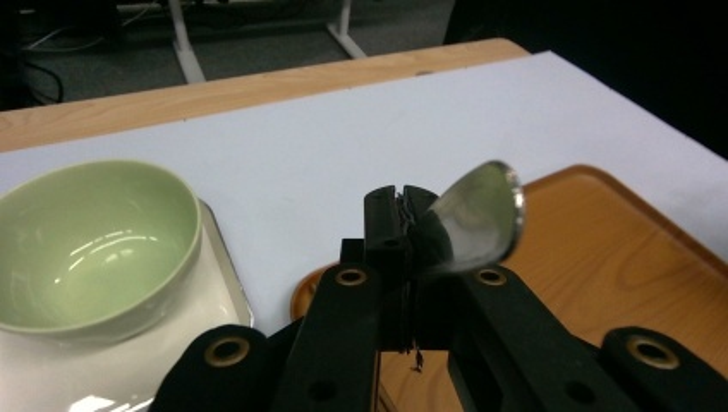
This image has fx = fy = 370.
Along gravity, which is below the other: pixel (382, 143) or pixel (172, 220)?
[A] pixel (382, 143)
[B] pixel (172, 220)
[A] pixel (382, 143)

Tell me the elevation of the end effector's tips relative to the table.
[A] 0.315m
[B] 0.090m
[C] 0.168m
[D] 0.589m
[C] 0.168m

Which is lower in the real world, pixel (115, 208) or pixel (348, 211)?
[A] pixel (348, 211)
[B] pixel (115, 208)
[A] pixel (348, 211)

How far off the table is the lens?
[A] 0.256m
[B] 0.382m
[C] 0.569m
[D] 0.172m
[A] 0.256m

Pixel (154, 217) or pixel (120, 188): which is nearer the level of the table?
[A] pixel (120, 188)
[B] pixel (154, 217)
[B] pixel (154, 217)

